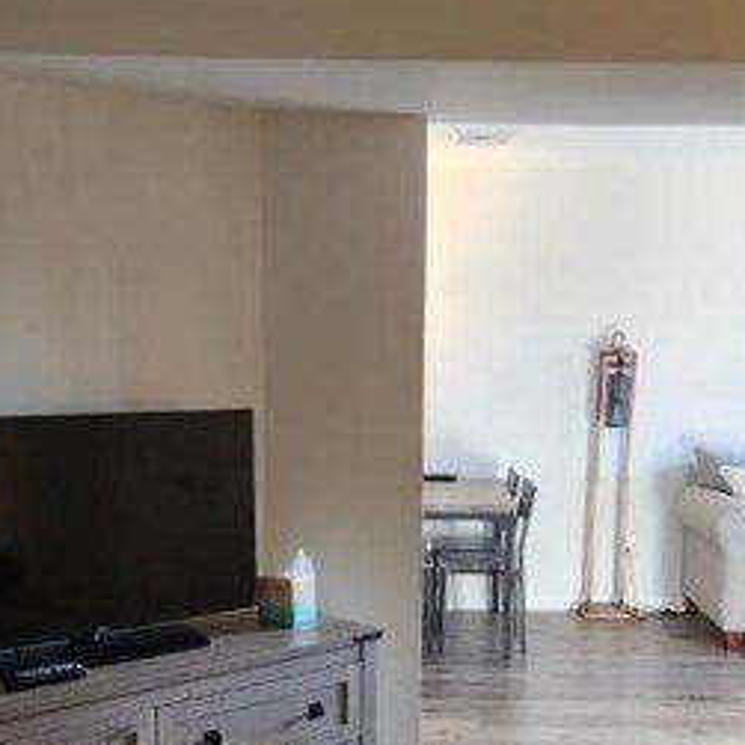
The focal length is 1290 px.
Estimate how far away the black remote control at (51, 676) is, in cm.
273.0
